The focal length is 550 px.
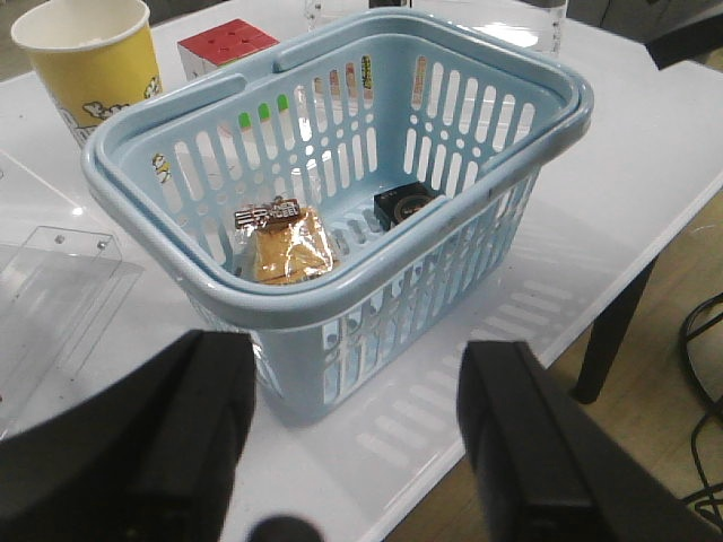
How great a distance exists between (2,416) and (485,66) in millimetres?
462

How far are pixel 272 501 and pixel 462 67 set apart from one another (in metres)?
0.36

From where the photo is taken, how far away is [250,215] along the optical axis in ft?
1.50

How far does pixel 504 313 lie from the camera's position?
483 millimetres

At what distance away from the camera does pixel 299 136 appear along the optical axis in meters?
0.49

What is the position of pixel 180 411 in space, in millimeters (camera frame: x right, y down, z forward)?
(-29, 27, 90)

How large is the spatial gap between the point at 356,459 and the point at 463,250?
0.17 m

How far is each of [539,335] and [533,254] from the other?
9.5 cm

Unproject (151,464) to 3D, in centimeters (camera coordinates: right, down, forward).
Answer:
(-3.0, 3.1, 7.9)

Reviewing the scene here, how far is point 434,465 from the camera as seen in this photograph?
39.3 centimetres

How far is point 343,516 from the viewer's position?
371 mm

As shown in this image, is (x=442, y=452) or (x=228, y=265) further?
(x=228, y=265)

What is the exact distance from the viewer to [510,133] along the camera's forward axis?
1.499ft

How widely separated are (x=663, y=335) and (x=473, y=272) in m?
1.12

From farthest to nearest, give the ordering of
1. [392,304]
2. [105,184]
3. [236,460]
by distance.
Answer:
[392,304] → [105,184] → [236,460]

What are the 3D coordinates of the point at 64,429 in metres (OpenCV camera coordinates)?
(-0.041, 0.025, 0.076)

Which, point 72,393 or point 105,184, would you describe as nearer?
point 105,184

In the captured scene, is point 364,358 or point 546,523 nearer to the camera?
point 546,523

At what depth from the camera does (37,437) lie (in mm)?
74

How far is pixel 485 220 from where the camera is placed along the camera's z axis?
397 mm

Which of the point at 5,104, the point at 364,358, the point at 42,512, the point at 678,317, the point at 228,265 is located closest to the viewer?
the point at 42,512

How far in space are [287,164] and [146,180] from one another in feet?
0.44

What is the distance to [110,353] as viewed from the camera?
0.46 metres
